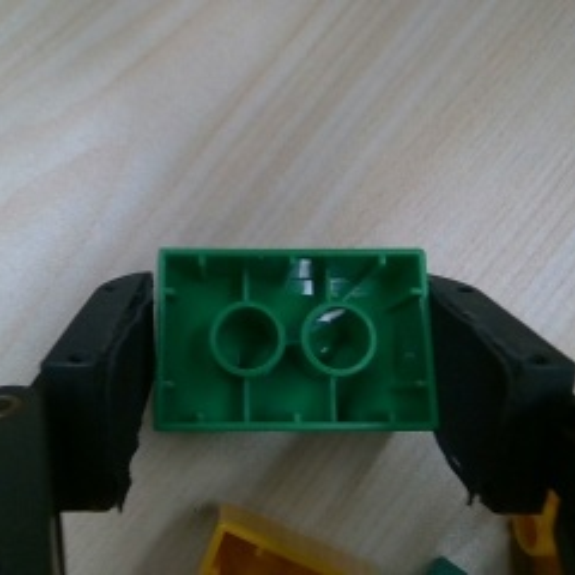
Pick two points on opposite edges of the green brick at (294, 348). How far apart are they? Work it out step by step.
True span ≈ 2.9 cm
Edge pixels: (294, 250), (294, 430)
Apparent span = 430 - 250 = 180 px
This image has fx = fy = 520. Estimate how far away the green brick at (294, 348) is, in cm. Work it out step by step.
Depth = focal length × true span / apparent span = 520 × 2.9 / 180 = 8.4 cm
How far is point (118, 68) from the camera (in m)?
0.129
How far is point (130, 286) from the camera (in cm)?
9.2
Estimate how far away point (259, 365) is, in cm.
8.6
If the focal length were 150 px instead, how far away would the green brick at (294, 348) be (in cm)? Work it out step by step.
Depth = focal length × true span / apparent span = 150 × 2.9 / 180 = 2.4 cm
